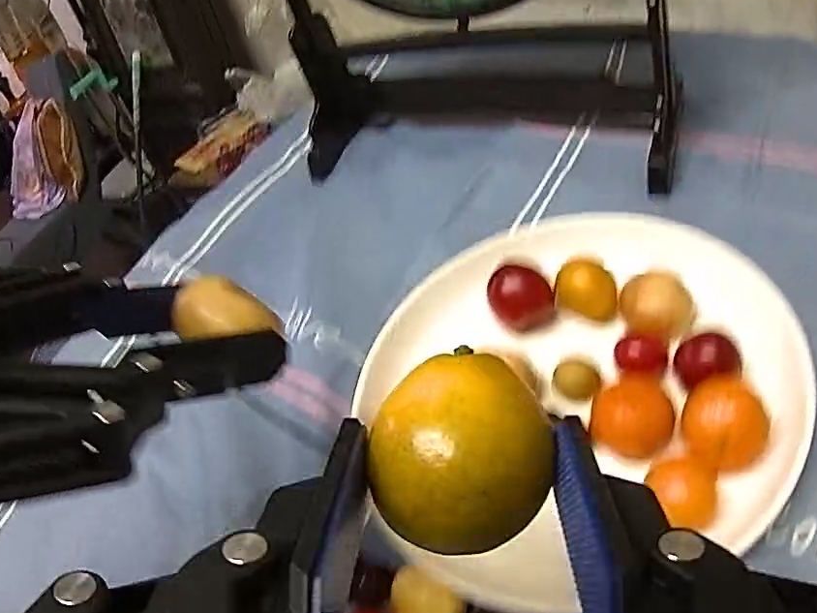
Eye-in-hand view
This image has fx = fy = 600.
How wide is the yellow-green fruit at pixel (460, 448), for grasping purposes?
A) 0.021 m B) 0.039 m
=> B) 0.039 m
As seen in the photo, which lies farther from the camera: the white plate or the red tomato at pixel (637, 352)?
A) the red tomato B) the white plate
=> A) the red tomato
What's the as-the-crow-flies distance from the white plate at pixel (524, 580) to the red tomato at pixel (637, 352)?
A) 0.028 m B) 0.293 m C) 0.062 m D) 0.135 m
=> D) 0.135 m
